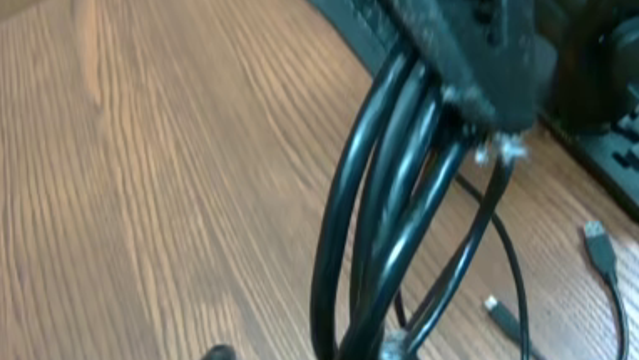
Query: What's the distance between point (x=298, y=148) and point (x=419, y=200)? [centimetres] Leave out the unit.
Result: 41.2
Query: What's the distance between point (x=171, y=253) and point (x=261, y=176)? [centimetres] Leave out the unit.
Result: 10.4
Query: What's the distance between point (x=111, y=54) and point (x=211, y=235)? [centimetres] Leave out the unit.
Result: 29.9
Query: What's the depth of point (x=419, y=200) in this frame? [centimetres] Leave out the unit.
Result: 9.1
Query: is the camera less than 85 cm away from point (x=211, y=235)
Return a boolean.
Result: True
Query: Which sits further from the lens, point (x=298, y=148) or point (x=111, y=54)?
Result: point (x=111, y=54)
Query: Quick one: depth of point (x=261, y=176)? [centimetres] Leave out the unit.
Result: 49.4
